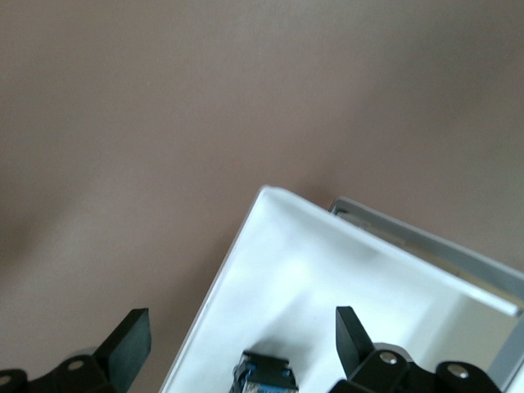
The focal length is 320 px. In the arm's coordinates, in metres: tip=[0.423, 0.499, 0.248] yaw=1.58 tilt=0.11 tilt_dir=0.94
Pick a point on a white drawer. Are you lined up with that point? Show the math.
White drawer: at (327, 278)
Spot straight below the gripper: (241, 286)
Offset right in the image: about 0.057 m
Offset up in the image: about -0.004 m
Image right, in the arm's axes = (cos(yaw), sin(yaw)) = (cos(1.58), sin(1.58)) = (-0.009, 1.000)
Image up, in the arm's axes = (-sin(yaw), cos(yaw)) = (-1.000, -0.009)
Move = offset right * image right + offset up * image up = 0.057 * (-0.009, 1.000) + (-0.004) * (-1.000, -0.009) = (0.003, 0.057) m
Goal = tip + move = (0.423, 0.499) + (0.003, 0.057) = (0.426, 0.556) m
Length of the move = sqrt(0.003^2 + 0.057^2) = 0.057 m
Lined up (within 0.02 m)? 0.057 >= 0.02, so no
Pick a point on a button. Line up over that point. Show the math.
Button: at (266, 378)
Spot straight below the gripper: (241, 286)
Offset right in the image: about 0.013 m
Offset up in the image: about -0.059 m
Image right, in the arm's axes = (cos(yaw), sin(yaw)) = (cos(1.58), sin(1.58)) = (-0.009, 1.000)
Image up, in the arm's axes = (-sin(yaw), cos(yaw)) = (-1.000, -0.009)
Move = offset right * image right + offset up * image up = 0.013 * (-0.009, 1.000) + (-0.059) * (-1.000, -0.009) = (0.059, 0.014) m
Goal = tip + move = (0.423, 0.499) + (0.059, 0.014) = (0.482, 0.513) m
Length of the move = sqrt(0.059^2 + 0.014^2) = 0.061 m
Lined up before moving (within 0.02 m)? 0.061 >= 0.02, so no
